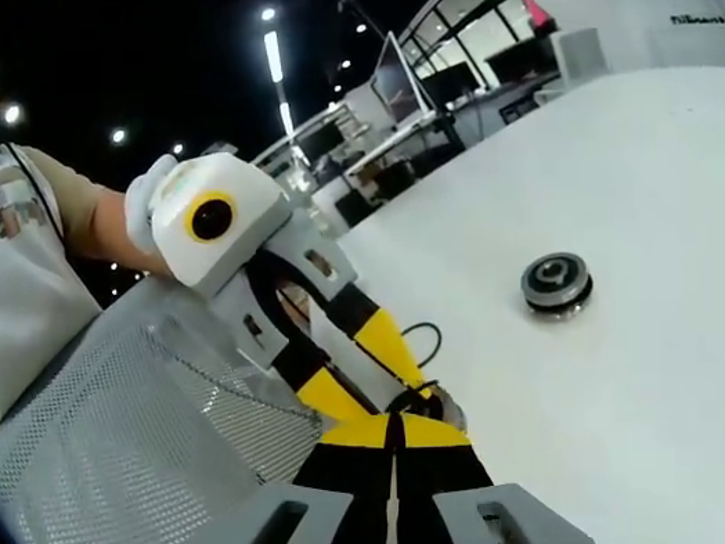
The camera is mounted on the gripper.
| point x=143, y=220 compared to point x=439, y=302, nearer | point x=143, y=220 |
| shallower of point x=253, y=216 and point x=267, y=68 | point x=253, y=216 |
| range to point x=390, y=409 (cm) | 14 |
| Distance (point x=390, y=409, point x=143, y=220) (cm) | 17 |
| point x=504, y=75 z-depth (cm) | 225 |
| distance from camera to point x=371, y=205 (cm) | 331 |
